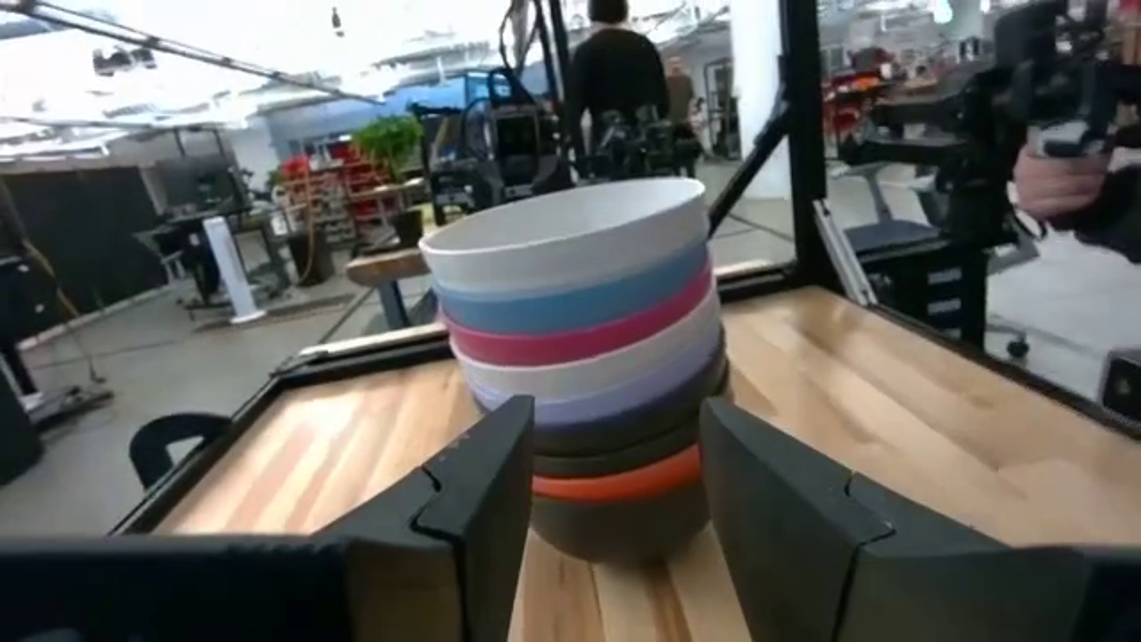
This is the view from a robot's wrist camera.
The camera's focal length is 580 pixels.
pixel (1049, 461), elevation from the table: 0 millimetres.
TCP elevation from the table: 204 millimetres.
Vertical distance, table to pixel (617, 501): 80 millimetres.
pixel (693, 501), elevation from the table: 63 millimetres.
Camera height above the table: 259 millimetres.
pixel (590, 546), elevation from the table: 52 millimetres.
